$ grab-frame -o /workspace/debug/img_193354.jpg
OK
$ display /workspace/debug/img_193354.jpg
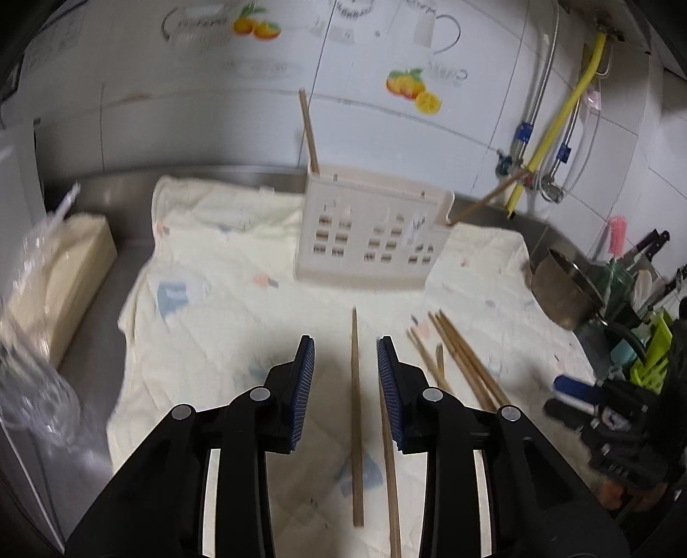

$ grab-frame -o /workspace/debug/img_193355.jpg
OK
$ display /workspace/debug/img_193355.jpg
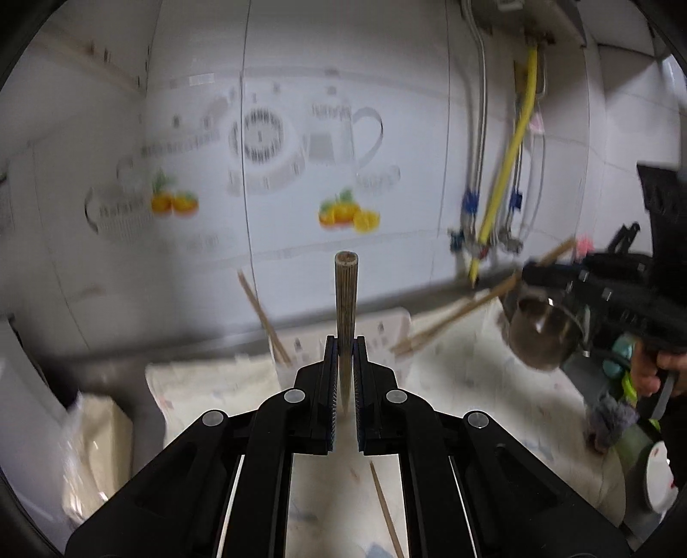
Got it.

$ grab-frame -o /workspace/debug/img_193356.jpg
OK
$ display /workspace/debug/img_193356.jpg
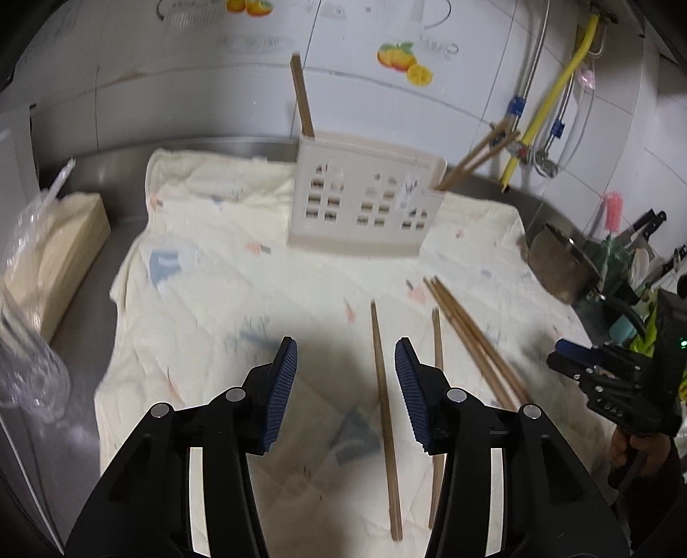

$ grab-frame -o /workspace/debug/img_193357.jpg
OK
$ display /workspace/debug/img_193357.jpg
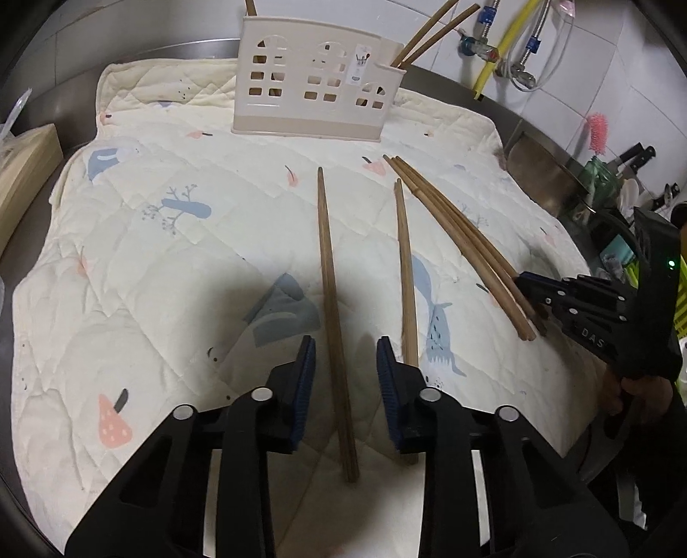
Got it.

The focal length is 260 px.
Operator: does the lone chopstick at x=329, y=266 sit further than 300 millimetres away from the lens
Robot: No
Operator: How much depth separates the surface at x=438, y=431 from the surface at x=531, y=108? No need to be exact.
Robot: 383 millimetres
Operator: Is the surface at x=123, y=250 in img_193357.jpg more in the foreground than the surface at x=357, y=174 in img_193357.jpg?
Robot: Yes
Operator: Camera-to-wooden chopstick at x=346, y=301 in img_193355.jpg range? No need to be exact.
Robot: 98 millimetres
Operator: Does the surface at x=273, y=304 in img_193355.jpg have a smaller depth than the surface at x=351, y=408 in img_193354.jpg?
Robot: No
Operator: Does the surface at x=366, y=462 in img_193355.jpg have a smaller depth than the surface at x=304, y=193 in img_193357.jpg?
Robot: No
